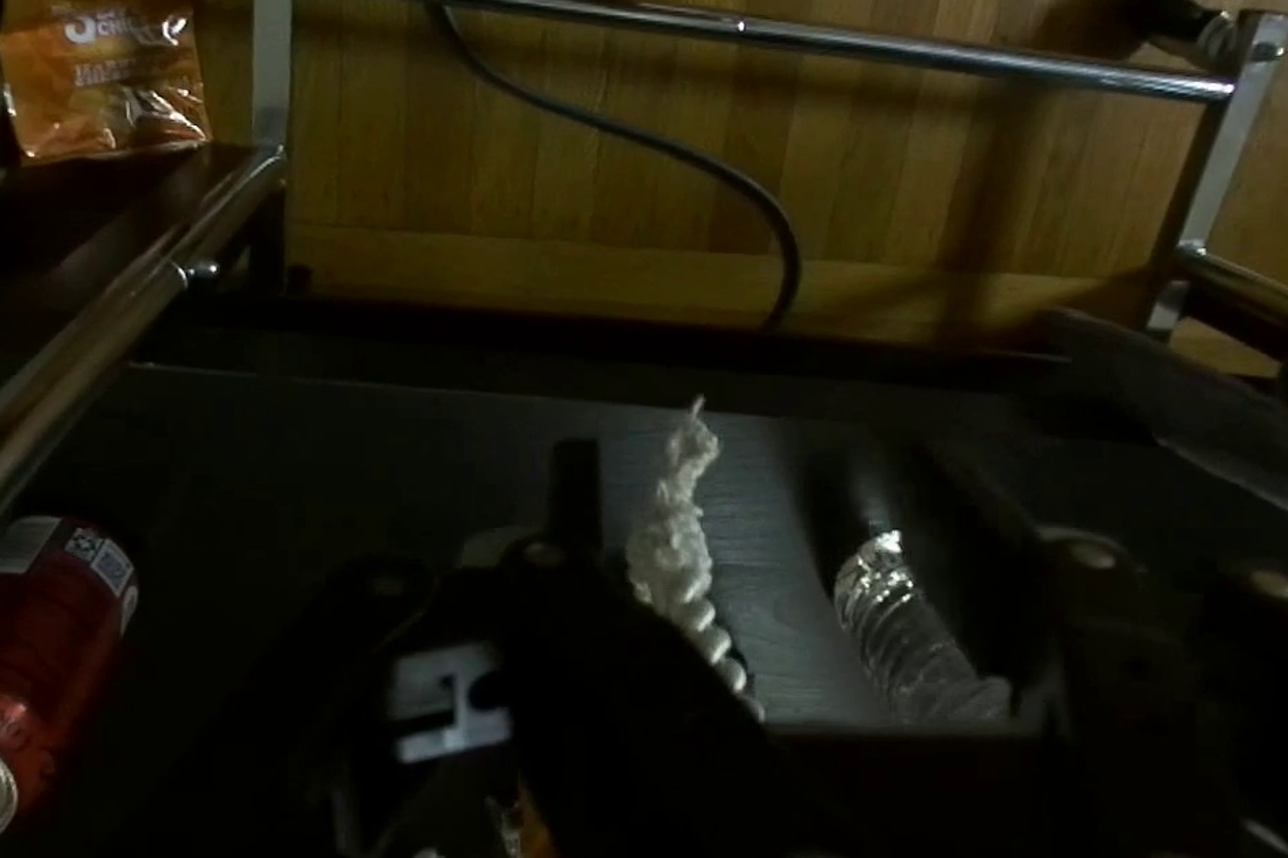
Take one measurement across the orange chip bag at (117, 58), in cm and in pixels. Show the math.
Physical span ≈ 13.1 cm
Opposite edges: (1, 74), (195, 48)
Span in the image = √((195 - 1)² + (74 - 48)²) = 196 px
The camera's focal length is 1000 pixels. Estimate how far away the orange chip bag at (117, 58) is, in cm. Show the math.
Depth = focal length × physical span / span in the image = 1000 × 13.1 / 196 = 66.8 cm
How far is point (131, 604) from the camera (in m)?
0.407
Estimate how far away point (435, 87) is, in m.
0.778
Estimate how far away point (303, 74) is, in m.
0.767
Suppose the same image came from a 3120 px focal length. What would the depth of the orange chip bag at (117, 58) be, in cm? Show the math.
Depth = focal length × physical span / span in the image = 3120 × 13.1 / 196 = 208.5 cm
